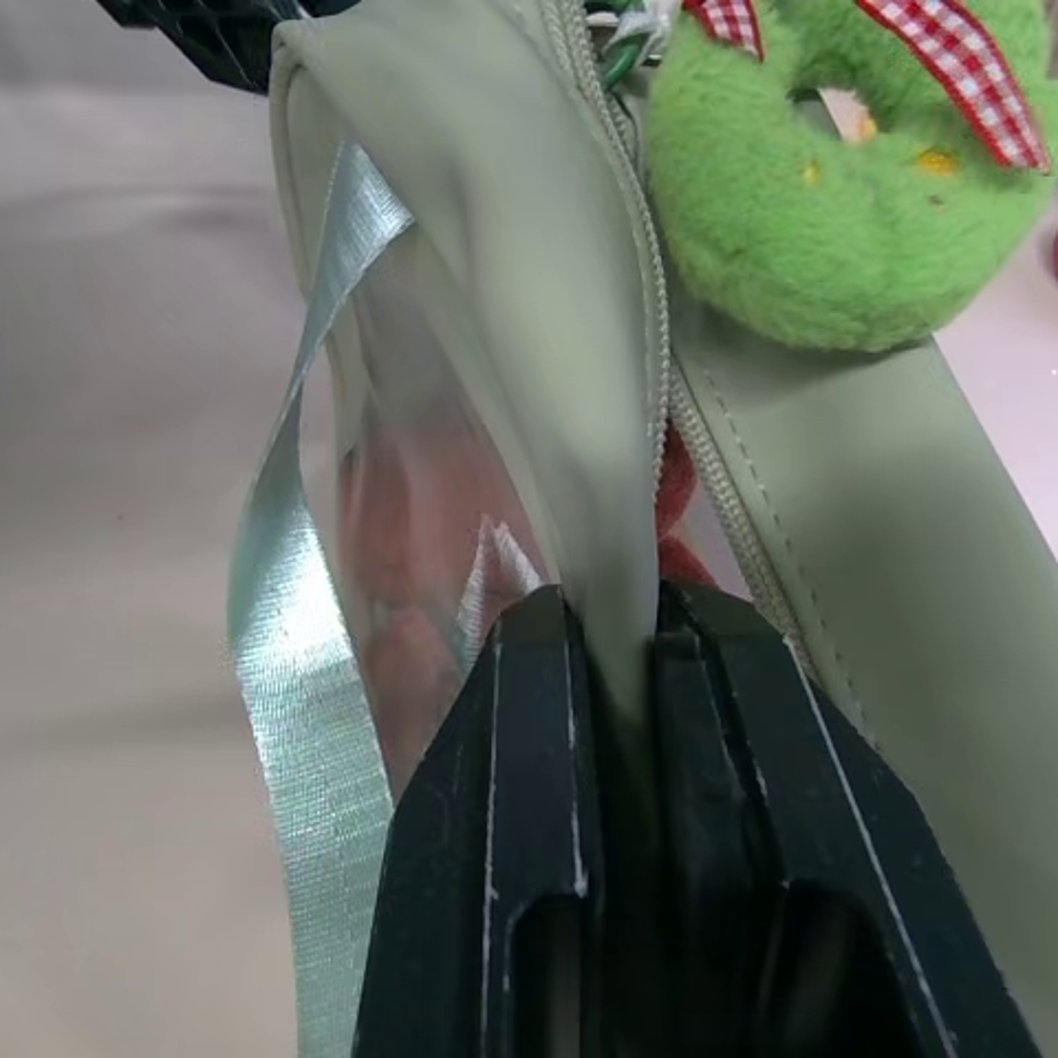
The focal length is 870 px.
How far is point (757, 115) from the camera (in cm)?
10.8
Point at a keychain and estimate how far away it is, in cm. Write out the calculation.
Location: (823, 201)
Endpoints: (649, 176), (1052, 176)
Apparent size = 1052 - 649 = 403 px
True size ≈ 5.0 cm
Depth = focal length * true size / apparent size = 870 * 5.0 / 403 = 10.8 cm
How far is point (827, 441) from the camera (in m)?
0.107
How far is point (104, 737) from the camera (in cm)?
20.6
